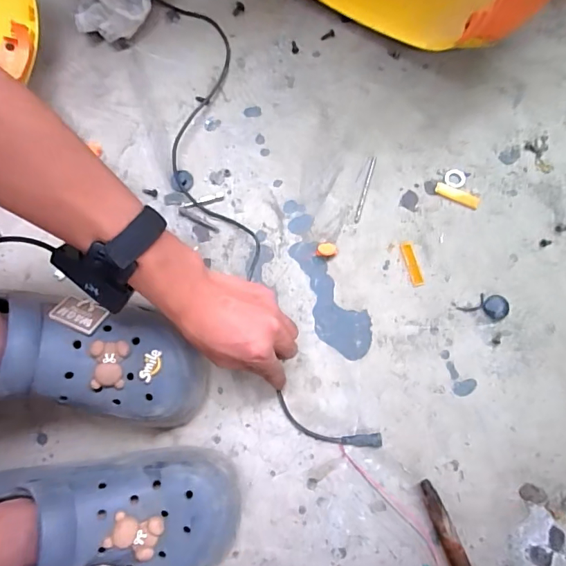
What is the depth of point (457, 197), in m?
0.482
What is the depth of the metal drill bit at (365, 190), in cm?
48.9
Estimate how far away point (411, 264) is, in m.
0.468
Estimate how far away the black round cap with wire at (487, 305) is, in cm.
45.9
